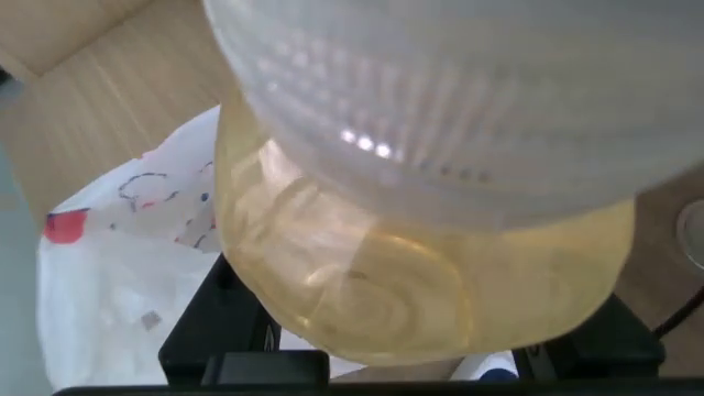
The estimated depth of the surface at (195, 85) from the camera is 39 cm.
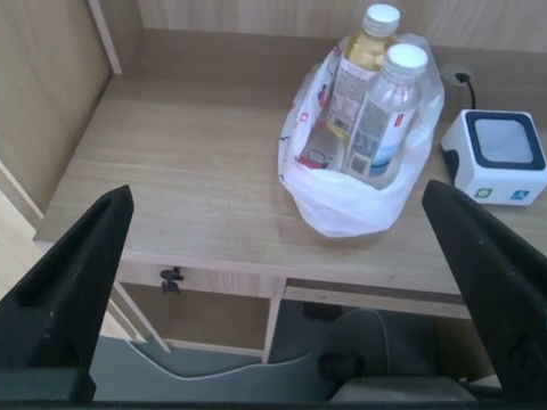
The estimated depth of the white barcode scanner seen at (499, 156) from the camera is 50 cm.
